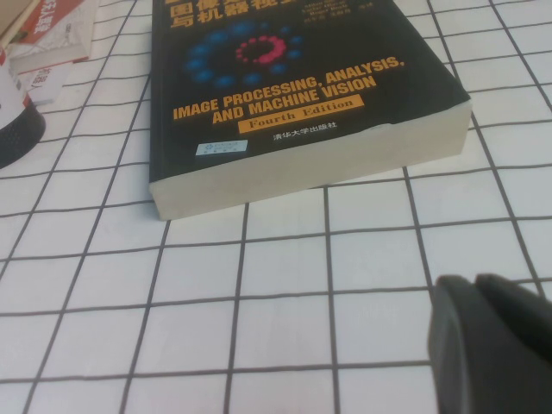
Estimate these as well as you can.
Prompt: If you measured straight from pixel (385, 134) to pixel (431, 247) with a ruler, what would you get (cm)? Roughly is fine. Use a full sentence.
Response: Measured point to point, pixel (385, 134) and pixel (431, 247) are 7 centimeters apart.

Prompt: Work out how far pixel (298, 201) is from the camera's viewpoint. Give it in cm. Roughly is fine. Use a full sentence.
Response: In this image, the depth of pixel (298, 201) is roughly 31 centimeters.

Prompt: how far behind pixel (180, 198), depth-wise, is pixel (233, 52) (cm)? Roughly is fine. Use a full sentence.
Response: The depth offset of pixel (233, 52) relative to pixel (180, 198) is 7 centimeters.

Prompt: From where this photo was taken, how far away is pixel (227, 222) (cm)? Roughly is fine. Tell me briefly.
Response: Along the camera's viewing axis, pixel (227, 222) is 31 centimeters out.

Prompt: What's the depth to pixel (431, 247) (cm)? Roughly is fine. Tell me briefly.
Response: By my estimate, pixel (431, 247) is 27 centimeters from the camera.

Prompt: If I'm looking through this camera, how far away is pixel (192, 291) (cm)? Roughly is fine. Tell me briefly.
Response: By my estimate, pixel (192, 291) is 28 centimeters from the camera.

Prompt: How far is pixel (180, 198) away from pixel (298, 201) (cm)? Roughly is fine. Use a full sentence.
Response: Measured in 3D, the distance from pixel (180, 198) to pixel (298, 201) is 7 centimeters.

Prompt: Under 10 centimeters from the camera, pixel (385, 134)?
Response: nope

